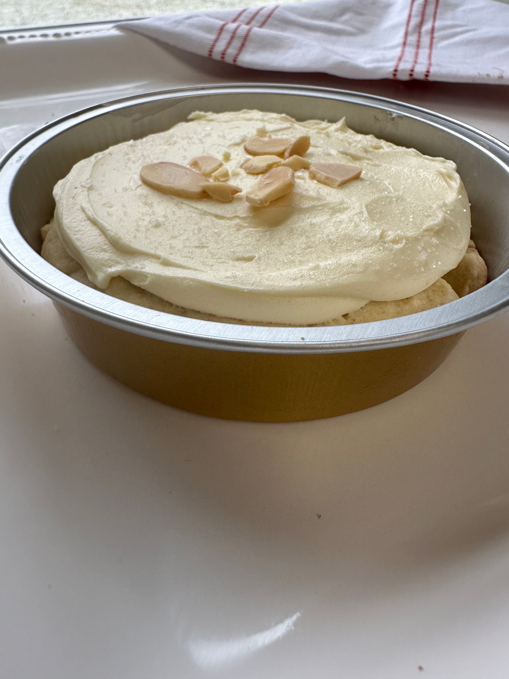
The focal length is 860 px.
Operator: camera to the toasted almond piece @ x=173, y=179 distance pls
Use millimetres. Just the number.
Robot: 216
